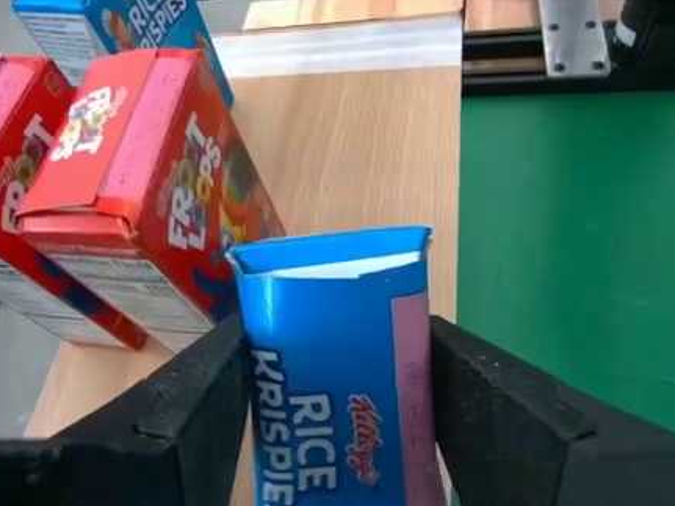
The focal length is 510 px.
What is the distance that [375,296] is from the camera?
0.087m

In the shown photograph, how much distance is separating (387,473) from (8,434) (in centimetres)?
152.3

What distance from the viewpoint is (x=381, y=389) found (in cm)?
8.9

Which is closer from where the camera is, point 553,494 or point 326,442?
point 553,494

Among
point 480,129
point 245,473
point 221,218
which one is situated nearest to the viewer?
point 221,218

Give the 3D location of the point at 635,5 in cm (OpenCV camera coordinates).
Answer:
(23.4, -19.6, 42.0)

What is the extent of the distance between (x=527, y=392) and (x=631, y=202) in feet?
1.288

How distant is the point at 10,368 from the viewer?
1.352 m

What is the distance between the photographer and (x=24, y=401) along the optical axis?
129.5cm

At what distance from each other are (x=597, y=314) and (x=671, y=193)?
120 millimetres

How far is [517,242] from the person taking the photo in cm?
40.5

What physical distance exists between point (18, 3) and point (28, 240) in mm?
122

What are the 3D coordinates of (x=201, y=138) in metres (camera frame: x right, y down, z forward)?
(-0.046, -0.038, 0.166)

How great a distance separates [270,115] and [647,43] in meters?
0.322

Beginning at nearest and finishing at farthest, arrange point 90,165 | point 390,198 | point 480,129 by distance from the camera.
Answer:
point 90,165 < point 390,198 < point 480,129

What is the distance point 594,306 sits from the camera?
0.373 meters

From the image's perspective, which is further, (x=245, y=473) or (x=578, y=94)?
(x=578, y=94)

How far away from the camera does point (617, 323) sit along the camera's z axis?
1.198 feet

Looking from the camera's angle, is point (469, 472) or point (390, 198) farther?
point (390, 198)

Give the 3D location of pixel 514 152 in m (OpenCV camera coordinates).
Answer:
(0.149, -0.086, 0.446)

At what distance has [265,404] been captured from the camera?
0.295ft

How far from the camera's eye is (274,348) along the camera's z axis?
0.088 metres

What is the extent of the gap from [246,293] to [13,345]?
161.6cm
